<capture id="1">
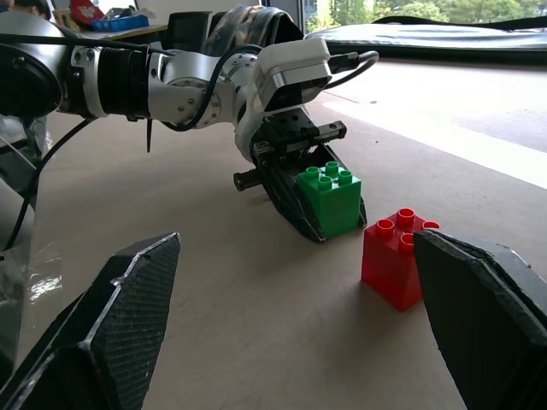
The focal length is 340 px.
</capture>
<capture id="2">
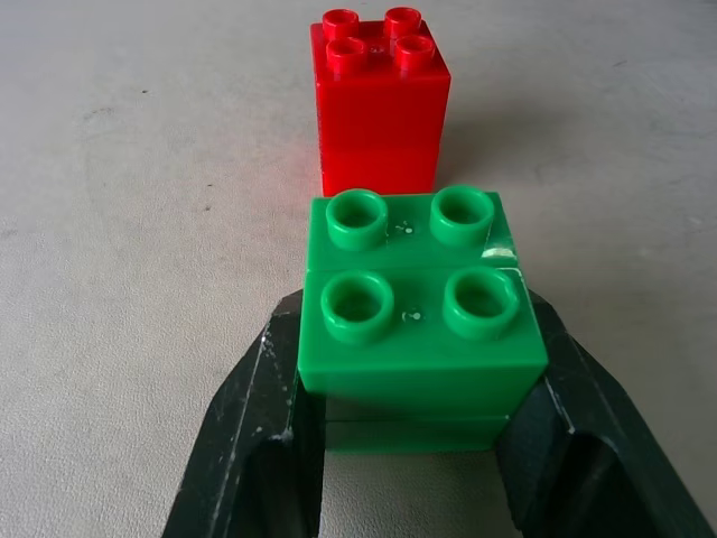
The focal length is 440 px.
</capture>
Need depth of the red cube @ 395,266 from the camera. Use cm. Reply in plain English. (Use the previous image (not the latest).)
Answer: That's 16.8 centimetres.
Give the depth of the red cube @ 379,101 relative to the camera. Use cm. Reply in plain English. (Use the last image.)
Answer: Around 10.7 centimetres.
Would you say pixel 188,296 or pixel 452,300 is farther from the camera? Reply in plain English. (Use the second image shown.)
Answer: pixel 188,296
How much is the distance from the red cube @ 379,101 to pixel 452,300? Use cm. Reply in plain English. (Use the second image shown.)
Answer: Somewhere around 6.4 centimetres.
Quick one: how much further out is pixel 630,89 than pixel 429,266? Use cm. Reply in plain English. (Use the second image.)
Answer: Depth difference is 10.3 centimetres.
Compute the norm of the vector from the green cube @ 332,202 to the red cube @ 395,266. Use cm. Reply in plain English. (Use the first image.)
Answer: Around 6.2 centimetres.
